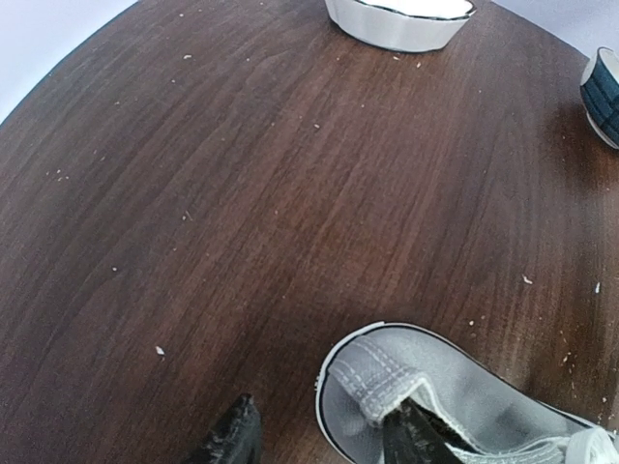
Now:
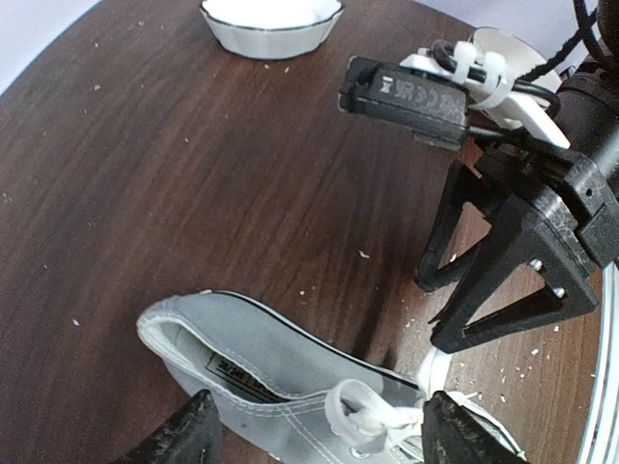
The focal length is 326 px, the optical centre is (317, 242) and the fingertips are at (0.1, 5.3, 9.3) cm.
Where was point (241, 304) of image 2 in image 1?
[436, 344]
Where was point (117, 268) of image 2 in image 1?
[227, 280]
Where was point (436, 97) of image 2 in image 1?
out of view
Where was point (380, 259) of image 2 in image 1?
[541, 286]
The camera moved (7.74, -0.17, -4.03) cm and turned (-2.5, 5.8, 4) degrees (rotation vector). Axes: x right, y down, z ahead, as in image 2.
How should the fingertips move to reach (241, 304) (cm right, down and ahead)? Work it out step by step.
In image 1: (436, 344)
Lens distortion: noticeable, but triangulation still works here
Without the rotation = (436, 344) rotated by (2.5, -5.8, -4) degrees = (405, 319)
Disparity in x = 405 − 241 = 164 px
Pixels from centre = 405 − 317 = 88 px
Depth = (focal length × move right − pixels from centre × move ahead) ÷ disparity = (326 × 7.74 − 88 × (-4.03)) ÷ 164 = (2523.24 − (-354.64)) ÷ 164 = 2877.88 ÷ 164 = 17.5 cm
Right of the camera ≈ -4.3 cm
Down from the camera ≈ 3.5 cm
From the fingertips = (right, down, depth) − fingertips = (-4.3, 3.5, 17.5) − (0.1, 5.3, 9.3) = (-4.4, -1.8, 8.2) cm
Would the fingertips close on that exact spot? no
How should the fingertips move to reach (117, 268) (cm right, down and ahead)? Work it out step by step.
In image 1: (227, 280)
Lens distortion: too large to triangulate
Estimated depth ≈ 19.5 cm
Right of the camera ≈ -13.8 cm
Down from the camera ≈ 1.8 cm
From the fingertips = (right, down, depth) − fingertips = (-13.8, 1.8, 19.5) − (0.1, 5.3, 9.3) = (-13.9, -3.5, 10.2) cm
Would the fingertips close on that exact spot? no
